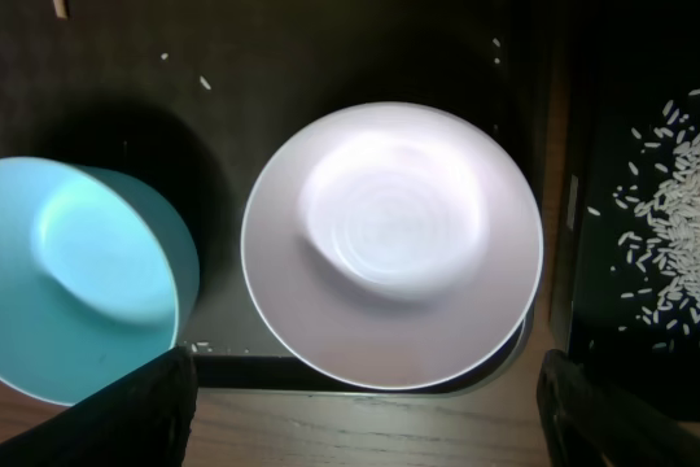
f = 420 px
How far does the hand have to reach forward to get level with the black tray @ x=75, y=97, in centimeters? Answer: 14.5 centimeters.
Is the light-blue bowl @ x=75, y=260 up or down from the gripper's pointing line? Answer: Down.
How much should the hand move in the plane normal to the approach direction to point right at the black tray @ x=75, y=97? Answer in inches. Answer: Left 5.7 inches / up 1.8 inches.
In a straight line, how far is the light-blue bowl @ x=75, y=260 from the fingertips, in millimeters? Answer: 210 millimeters.
